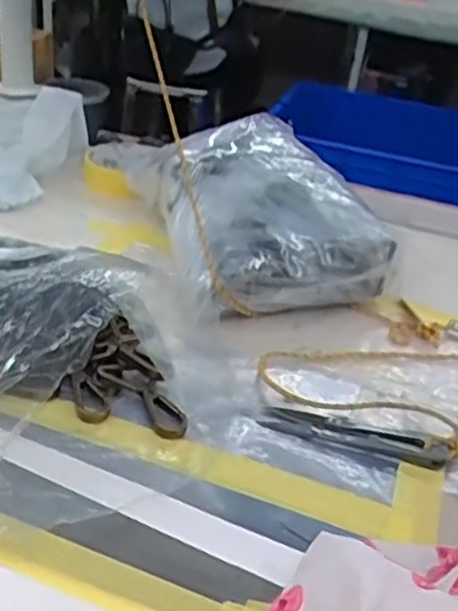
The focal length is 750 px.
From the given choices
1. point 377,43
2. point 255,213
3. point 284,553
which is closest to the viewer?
point 284,553

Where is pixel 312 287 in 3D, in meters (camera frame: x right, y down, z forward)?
(0.059, -0.012, 0.539)

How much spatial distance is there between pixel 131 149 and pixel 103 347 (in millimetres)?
376

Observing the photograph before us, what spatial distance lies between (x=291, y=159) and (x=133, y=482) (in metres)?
0.303

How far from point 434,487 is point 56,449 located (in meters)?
0.201

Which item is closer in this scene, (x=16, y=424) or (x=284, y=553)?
(x=284, y=553)

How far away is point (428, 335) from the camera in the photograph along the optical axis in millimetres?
544

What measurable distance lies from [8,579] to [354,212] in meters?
0.359

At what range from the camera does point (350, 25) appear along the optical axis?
8.663 feet

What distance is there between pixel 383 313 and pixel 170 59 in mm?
2042

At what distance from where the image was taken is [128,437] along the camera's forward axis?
0.399 meters

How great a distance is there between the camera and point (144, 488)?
365 millimetres

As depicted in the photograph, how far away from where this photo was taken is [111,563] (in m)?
0.323

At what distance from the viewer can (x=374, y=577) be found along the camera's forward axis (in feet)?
0.802

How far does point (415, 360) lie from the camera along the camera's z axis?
516 mm

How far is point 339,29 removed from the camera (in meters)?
2.707

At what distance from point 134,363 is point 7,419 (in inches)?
3.18

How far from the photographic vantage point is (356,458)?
40.8 centimetres

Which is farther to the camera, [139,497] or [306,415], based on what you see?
[306,415]

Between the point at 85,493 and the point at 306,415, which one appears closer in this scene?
the point at 85,493

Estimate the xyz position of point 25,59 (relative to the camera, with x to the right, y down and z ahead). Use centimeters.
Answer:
(-19.4, -23.3, 72.0)

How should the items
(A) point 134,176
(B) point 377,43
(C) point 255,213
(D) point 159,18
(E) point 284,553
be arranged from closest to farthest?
(E) point 284,553 < (C) point 255,213 < (A) point 134,176 < (D) point 159,18 < (B) point 377,43

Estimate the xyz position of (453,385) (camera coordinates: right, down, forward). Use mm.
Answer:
(146, 52, 488)
